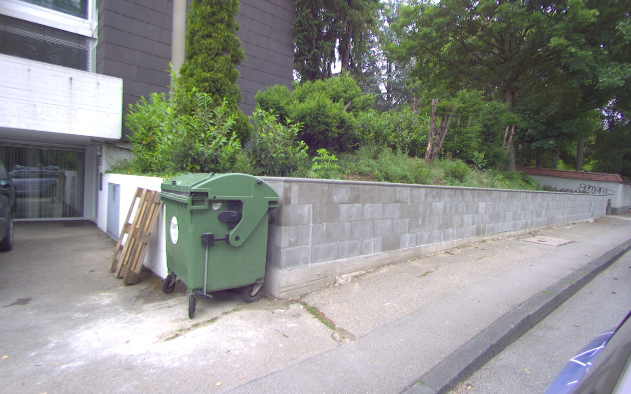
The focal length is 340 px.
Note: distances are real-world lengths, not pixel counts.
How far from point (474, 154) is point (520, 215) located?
5.36 m

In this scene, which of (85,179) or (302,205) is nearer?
(302,205)

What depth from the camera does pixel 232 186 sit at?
3503mm

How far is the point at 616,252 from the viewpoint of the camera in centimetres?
770

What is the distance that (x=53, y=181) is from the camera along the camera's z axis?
9.21 m

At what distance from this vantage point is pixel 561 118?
56.8 ft

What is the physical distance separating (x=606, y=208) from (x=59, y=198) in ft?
77.8

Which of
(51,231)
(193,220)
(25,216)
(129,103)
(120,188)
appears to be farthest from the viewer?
(25,216)

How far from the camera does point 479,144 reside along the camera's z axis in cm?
1239

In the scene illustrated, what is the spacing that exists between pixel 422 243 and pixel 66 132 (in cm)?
744

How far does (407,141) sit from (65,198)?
1067 cm

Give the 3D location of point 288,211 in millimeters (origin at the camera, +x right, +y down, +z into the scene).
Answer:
(-318, 166, 4090)

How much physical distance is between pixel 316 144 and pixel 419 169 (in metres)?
2.59

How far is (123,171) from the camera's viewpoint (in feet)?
22.7

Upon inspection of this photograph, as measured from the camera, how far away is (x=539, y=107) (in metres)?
17.9

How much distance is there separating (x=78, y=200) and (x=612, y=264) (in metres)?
13.1

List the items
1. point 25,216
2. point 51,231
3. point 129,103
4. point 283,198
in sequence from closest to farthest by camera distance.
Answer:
point 283,198 → point 129,103 → point 51,231 → point 25,216

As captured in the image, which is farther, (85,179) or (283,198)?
(85,179)

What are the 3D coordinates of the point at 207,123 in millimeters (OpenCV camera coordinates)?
(-1755, -1141, 5471)

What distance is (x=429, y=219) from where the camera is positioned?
6263 mm

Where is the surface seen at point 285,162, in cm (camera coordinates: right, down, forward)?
(-51, -58, 589)

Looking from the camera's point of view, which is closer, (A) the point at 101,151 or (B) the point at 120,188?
(B) the point at 120,188

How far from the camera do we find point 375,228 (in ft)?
17.1
